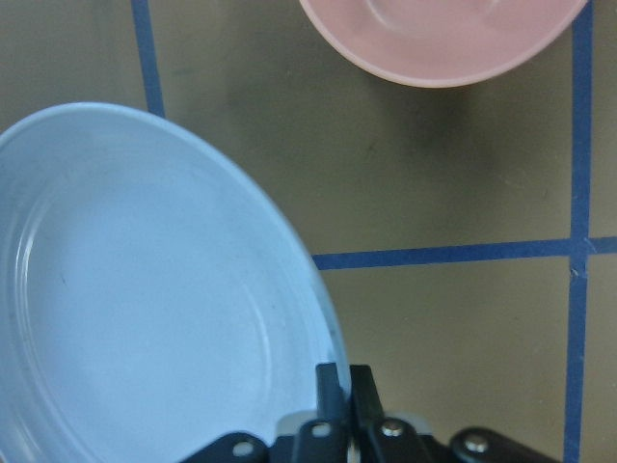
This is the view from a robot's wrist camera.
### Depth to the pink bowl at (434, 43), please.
22.6 cm

